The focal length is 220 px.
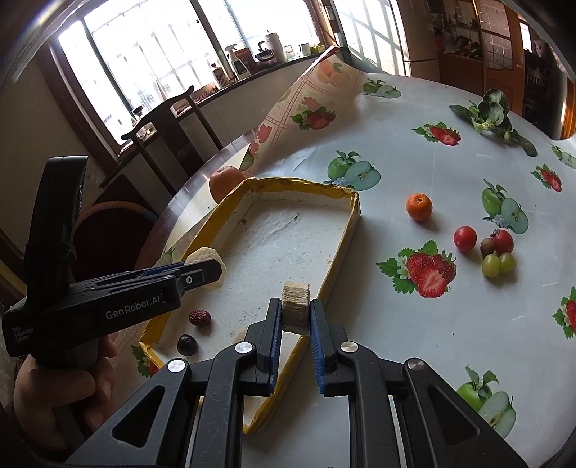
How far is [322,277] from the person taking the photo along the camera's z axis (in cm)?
25.0

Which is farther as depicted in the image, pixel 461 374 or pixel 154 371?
pixel 154 371

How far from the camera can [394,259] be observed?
0.779 feet

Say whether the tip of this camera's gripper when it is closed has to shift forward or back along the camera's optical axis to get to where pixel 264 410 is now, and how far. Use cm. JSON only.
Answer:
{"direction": "forward", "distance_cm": 2.1}

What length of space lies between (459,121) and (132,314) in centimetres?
53.9

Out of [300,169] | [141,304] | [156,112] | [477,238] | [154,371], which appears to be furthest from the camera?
[156,112]

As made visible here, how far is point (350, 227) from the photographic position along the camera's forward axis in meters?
0.243

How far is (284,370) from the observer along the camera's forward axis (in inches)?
6.58

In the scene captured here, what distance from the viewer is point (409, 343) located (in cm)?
17.9

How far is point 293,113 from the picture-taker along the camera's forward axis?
41.5 cm

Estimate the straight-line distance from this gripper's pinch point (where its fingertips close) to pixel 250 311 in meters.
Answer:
0.138

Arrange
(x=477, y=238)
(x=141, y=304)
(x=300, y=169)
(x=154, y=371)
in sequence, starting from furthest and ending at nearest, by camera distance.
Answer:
(x=300, y=169) > (x=154, y=371) > (x=477, y=238) > (x=141, y=304)

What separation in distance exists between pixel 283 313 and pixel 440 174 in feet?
1.013

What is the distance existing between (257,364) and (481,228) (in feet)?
0.993

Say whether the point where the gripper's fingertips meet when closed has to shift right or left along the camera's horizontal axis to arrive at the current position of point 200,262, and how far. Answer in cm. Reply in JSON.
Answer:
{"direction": "left", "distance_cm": 7.6}

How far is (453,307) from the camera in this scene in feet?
0.593

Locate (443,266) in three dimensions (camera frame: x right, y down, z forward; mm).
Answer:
(171, 21, 211)

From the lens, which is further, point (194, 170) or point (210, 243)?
point (194, 170)

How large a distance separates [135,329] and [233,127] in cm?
125.3

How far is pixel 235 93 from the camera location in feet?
3.413

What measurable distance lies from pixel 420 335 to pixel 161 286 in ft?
0.718

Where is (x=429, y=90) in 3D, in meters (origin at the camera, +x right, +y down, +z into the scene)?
(0.309, -0.359, 0.337)

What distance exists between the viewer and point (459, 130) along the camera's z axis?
0.285 metres

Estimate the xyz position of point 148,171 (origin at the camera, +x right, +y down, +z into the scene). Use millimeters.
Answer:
(-786, -409, 956)

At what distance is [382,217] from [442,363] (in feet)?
0.638

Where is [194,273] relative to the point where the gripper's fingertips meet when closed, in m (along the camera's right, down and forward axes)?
(-0.076, -0.017, 0.026)

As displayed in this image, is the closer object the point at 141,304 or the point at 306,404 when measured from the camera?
the point at 141,304
